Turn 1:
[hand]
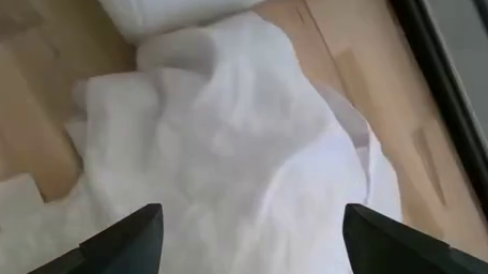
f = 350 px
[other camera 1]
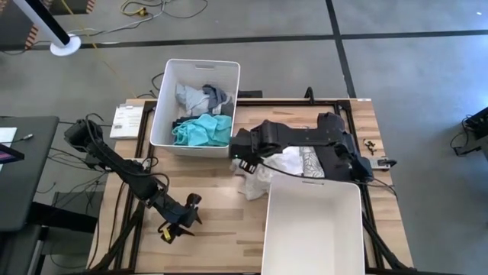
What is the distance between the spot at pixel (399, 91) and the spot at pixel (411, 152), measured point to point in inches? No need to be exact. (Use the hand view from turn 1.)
3in

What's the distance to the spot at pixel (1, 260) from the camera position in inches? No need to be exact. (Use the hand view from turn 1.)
9in

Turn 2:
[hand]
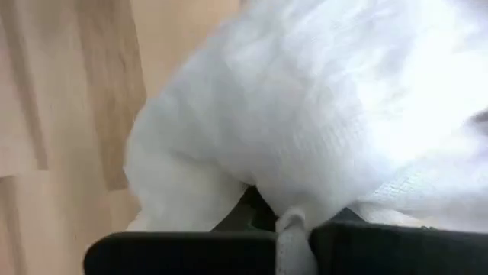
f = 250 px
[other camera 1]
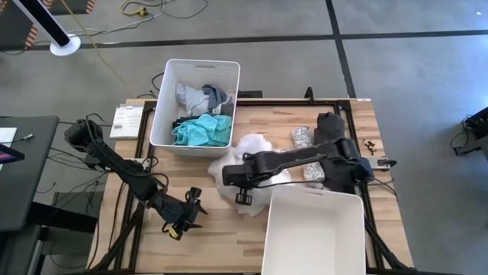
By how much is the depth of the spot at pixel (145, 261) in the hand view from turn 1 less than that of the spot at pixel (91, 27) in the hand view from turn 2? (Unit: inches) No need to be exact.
4in

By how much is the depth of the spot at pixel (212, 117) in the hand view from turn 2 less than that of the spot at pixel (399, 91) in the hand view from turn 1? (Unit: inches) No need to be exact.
11in

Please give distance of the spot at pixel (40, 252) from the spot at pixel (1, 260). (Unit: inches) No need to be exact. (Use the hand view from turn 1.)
1in

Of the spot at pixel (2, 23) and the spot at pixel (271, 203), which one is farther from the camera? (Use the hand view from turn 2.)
the spot at pixel (2, 23)

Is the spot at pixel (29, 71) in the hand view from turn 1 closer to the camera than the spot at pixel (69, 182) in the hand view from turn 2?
no

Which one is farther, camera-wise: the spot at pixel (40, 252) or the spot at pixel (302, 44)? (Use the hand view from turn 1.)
the spot at pixel (302, 44)

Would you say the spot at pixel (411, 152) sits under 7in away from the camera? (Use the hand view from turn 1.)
no

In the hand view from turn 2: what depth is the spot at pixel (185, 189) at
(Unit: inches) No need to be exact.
5in

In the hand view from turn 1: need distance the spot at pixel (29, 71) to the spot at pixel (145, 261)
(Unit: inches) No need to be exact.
10in

